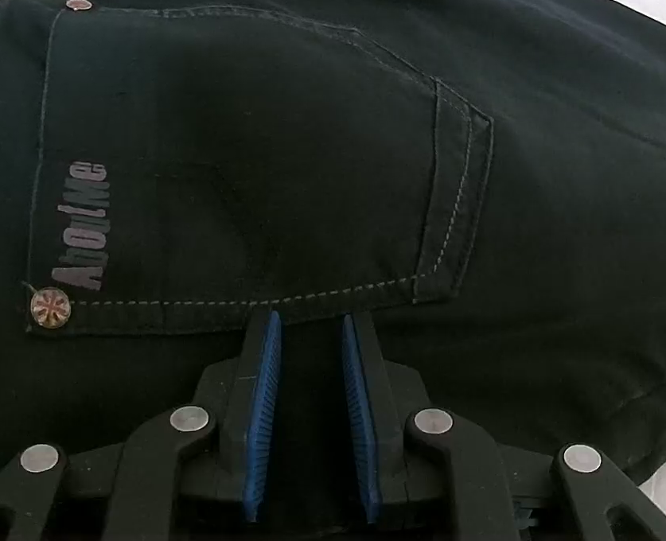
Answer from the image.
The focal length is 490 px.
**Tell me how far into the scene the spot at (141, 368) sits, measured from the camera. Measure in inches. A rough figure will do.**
4 in

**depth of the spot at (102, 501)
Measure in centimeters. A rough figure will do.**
6 cm

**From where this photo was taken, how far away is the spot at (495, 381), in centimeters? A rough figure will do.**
13 cm

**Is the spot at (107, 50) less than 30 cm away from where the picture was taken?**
yep

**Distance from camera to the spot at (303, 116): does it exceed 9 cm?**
yep

